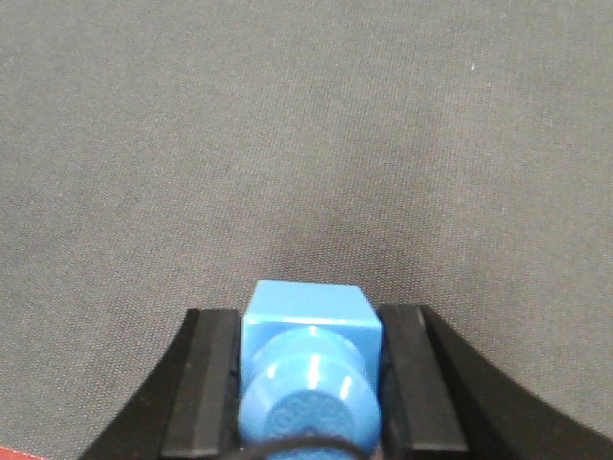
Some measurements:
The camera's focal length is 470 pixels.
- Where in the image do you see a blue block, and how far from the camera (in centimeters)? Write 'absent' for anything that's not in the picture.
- x=312, y=335, 9.5 centimeters
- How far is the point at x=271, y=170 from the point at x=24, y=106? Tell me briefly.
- approx 17.0 centimeters
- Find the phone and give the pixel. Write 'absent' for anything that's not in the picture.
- absent
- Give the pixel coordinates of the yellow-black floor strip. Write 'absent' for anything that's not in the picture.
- absent
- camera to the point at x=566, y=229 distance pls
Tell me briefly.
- Close to 28.7 centimeters.
